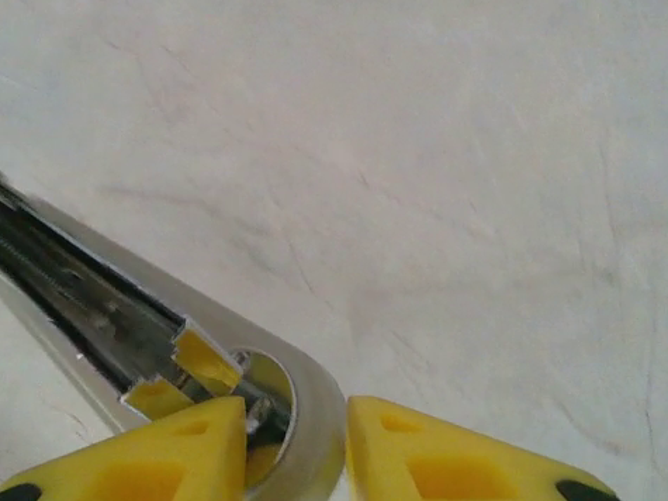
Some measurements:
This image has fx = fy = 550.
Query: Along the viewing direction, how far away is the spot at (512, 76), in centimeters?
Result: 22.8
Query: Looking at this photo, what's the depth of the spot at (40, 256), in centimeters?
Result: 9.0
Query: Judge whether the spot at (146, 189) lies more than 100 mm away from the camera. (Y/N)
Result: Y
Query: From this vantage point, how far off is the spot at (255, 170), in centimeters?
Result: 25.1
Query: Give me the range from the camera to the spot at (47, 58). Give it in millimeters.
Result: 324
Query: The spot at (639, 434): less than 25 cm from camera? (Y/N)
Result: Y
